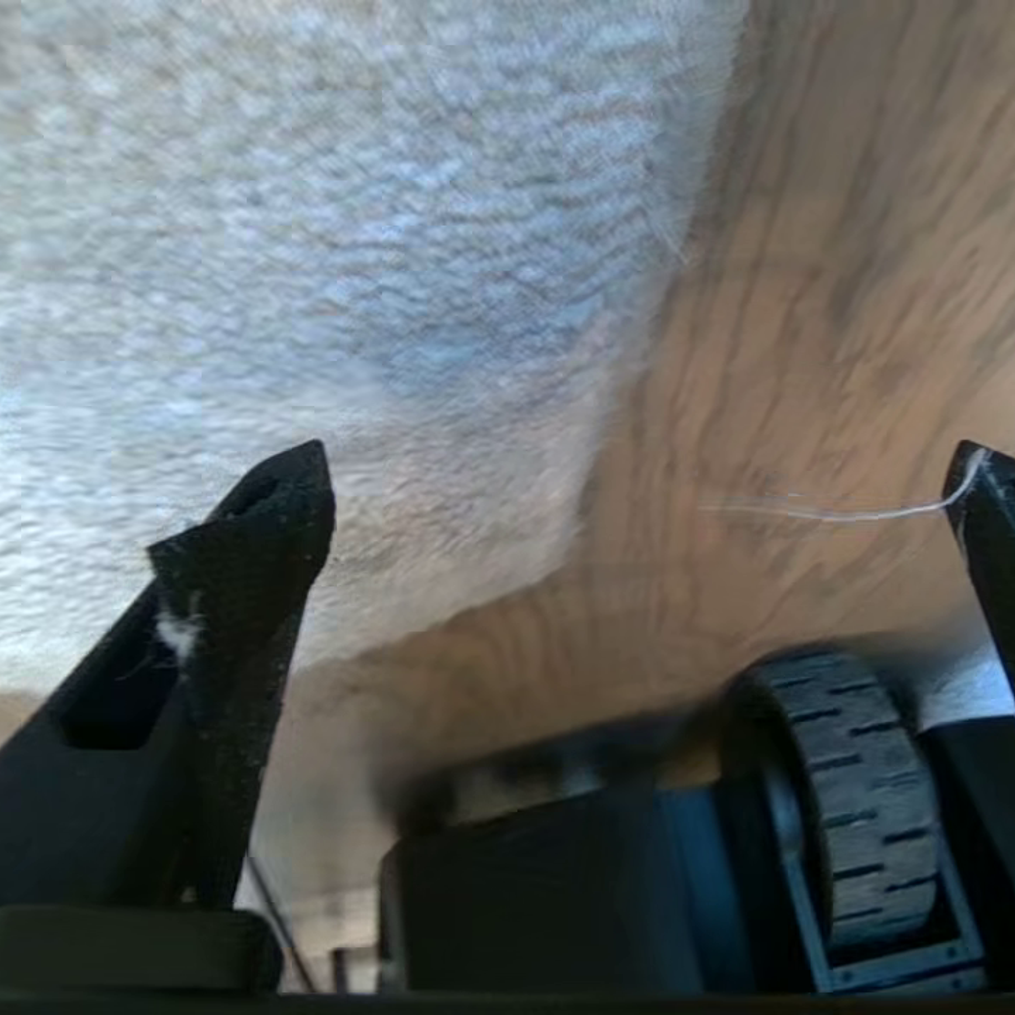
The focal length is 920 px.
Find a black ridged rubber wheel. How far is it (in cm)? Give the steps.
Pixel: (866, 791)
Endpoints: (818, 651), (901, 935)
Span in the image = √((901 − 818)² + (935 − 651)²) = 296 px
Actual span ≈ 13.2 cm
Depth = focal length × actual span / span in the image = 920 × 13.2 / 296 = 41.0 cm
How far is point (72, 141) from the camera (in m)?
0.133
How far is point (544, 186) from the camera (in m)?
0.159
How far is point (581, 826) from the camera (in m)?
0.503
